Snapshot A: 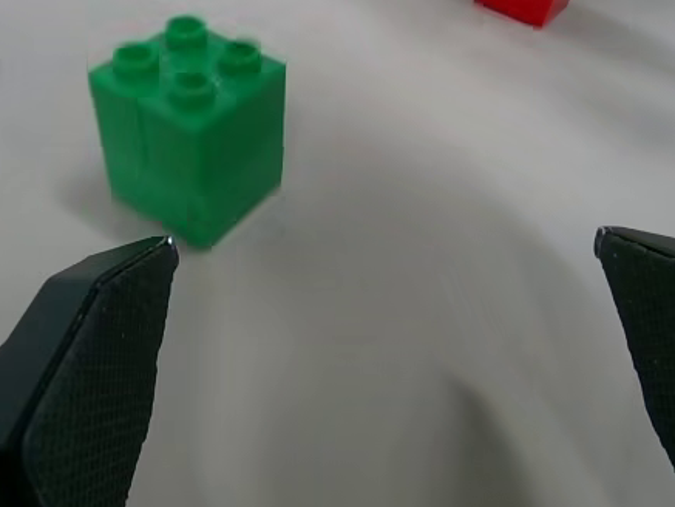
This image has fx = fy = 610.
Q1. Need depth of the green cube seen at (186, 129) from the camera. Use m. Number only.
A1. 0.120

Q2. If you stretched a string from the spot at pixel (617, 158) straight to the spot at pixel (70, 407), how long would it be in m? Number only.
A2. 0.173

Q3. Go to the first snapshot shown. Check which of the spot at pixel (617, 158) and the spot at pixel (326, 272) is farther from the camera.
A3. spot at pixel (617, 158)

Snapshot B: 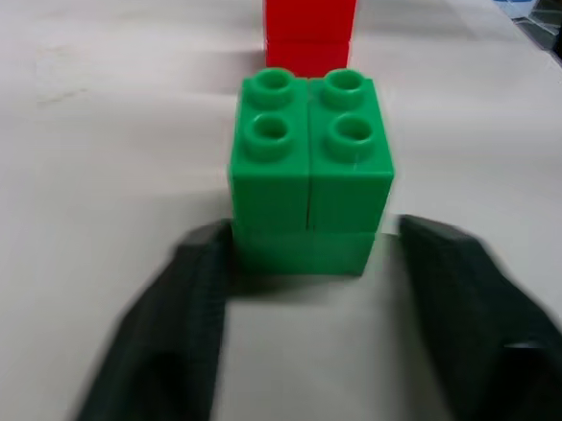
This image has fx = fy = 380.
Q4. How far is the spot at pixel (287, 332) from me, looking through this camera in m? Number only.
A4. 0.082

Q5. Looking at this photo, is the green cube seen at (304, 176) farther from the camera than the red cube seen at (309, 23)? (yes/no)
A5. No

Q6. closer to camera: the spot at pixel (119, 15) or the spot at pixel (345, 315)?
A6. spot at pixel (345, 315)

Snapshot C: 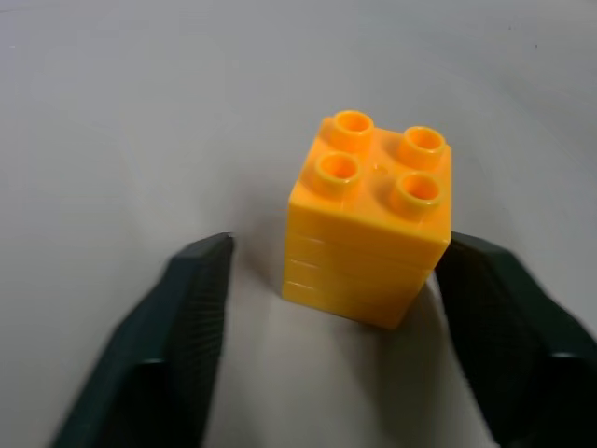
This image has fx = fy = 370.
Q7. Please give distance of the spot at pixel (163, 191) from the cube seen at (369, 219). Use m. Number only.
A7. 0.071

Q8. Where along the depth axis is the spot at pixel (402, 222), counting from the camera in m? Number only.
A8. 0.073

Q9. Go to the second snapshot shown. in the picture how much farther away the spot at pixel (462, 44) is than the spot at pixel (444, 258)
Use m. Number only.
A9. 0.086

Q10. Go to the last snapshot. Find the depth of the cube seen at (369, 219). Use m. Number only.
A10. 0.073

